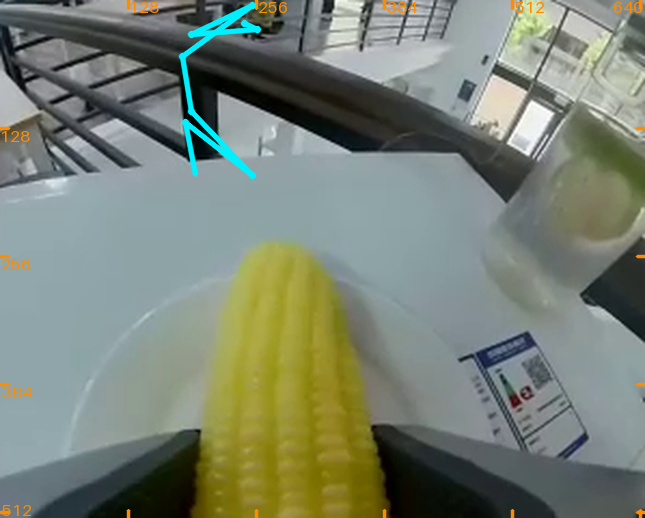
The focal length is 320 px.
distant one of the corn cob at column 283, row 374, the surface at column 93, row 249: the surface at column 93, row 249
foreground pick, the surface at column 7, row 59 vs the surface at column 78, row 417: the surface at column 78, row 417
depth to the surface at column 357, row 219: 8.2 inches
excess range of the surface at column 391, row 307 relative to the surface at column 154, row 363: 1.4 inches
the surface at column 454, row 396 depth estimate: 5.5 inches
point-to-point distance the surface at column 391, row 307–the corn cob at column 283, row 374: 3.2 inches
